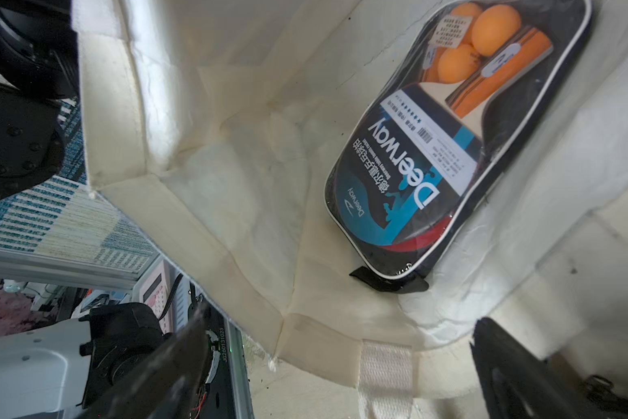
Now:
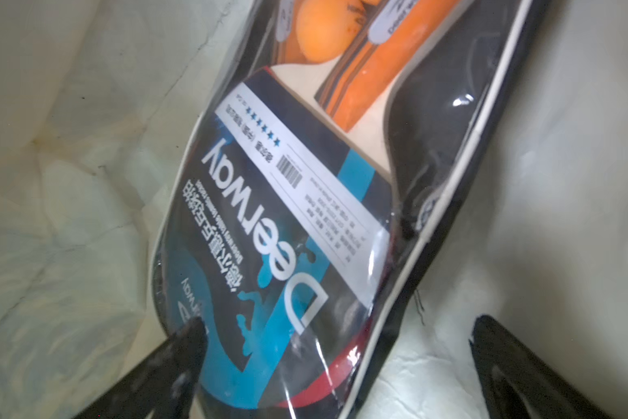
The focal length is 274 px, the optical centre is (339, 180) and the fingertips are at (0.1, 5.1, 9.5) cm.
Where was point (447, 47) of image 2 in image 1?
[520, 83]
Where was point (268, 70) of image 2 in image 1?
[417, 84]
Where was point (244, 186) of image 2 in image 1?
[395, 142]
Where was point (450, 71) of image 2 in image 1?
[519, 94]
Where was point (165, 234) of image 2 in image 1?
[337, 166]
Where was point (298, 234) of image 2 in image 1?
[426, 164]
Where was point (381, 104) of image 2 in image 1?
[482, 106]
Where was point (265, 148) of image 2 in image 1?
[411, 123]
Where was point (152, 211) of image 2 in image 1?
[315, 154]
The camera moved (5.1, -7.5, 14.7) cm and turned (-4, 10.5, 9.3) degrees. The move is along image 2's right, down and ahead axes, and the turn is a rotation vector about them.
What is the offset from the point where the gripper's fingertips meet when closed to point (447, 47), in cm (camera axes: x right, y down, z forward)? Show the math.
Match in image 1: (520, 83)
Lens distortion: small
Without the rotation = (520, 83) rotated by (4, -10.5, -9.3) degrees = (442, 48)
Shift in x = 442 - 447 = -5 px, too small to triangulate
Depth by eye ~ 9.9 cm
Right of the camera ~ 3.9 cm
Down from the camera ~ -4.5 cm
Offset = (right, down, depth) - fingertips = (3.9, -4.5, 9.9) - (0.1, 5.1, 9.5) = (3.8, -9.6, 0.4) cm
Would closing now pinch that exact spot? no
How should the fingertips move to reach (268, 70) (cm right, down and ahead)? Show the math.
Match in image 1: (417, 84)
Lens distortion: small
Without the rotation = (417, 84) rotated by (4, -10.5, -9.3) degrees = (349, 58)
Shift in x = 349 - 268 = 81 px
Pixels from centre = 349 - 339 = 10 px
Depth = (focal length * move right - pixels from centre * move ahead) / shift = (274 * 5.1 - 10 * 14.7) / 81 = (1397.4 - 147) / 81 = 1250.4 / 81 = 15.4 cm
Right of the camera ~ -4.0 cm
Down from the camera ~ -5.7 cm
Offset = (right, down, depth) - fingertips = (-4.0, -5.7, 15.4) - (0.1, 5.1, 9.5) = (-4.1, -10.8, 5.9) cm
Would closing now pinch that exact spot? no
